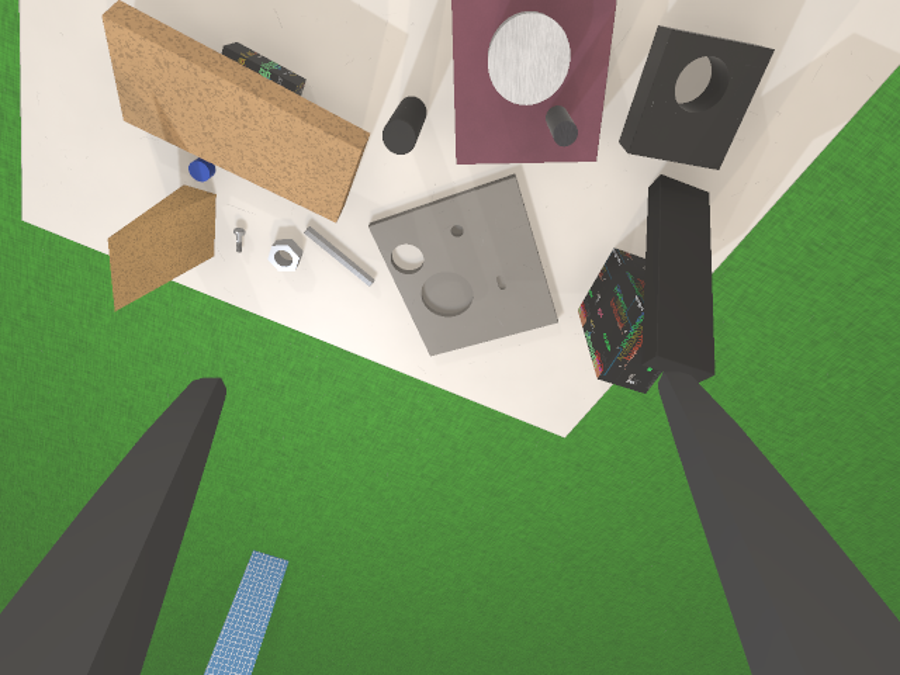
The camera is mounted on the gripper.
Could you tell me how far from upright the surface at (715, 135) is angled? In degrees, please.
90 degrees.

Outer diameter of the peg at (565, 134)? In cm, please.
1.4 centimetres.

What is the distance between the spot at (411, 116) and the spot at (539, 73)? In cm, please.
8.9 centimetres.

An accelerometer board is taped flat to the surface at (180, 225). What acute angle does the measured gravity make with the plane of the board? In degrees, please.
14 degrees.

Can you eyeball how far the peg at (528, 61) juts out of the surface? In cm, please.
1.8 centimetres.

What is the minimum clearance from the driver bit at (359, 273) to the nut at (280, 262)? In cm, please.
1.5 centimetres.

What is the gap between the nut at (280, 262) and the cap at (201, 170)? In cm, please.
7.2 centimetres.

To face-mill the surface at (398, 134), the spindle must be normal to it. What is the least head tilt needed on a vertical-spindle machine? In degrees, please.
0 degrees.

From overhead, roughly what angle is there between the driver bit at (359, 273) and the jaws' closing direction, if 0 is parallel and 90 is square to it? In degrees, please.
44 degrees.

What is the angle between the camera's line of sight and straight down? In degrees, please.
35 degrees.

